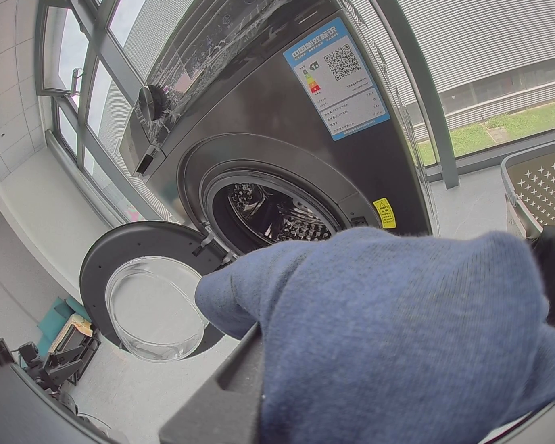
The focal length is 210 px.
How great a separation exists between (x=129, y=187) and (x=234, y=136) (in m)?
2.814

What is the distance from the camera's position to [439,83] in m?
0.607

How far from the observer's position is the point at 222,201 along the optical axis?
0.488m

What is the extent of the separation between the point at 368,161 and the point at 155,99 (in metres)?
0.323

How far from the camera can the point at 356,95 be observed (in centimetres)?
17.3

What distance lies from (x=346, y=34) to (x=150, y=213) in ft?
9.801

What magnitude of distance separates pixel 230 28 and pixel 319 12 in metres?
0.093

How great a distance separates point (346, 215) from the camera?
306mm

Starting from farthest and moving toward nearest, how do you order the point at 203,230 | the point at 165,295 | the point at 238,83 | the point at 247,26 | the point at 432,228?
the point at 203,230
the point at 165,295
the point at 432,228
the point at 238,83
the point at 247,26

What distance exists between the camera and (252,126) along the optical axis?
25.2 cm

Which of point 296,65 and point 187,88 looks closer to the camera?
point 296,65

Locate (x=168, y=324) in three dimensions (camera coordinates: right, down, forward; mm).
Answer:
(-301, 284, 520)

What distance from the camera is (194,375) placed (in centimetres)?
87.6

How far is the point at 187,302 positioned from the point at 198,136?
38.4 cm

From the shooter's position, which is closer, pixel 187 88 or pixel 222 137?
pixel 187 88

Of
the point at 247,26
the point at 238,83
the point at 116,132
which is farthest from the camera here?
the point at 116,132

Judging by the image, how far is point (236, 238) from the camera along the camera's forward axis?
548 mm

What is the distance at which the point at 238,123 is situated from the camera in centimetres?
25.6

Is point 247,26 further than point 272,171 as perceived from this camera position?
No

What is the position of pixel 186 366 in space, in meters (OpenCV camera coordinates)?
(-0.488, 0.768, 0.949)

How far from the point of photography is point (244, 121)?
0.823ft

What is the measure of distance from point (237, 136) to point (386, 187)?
21.0 centimetres

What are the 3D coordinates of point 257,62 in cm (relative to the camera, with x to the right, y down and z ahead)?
(-2.4, -16.9, 18.6)
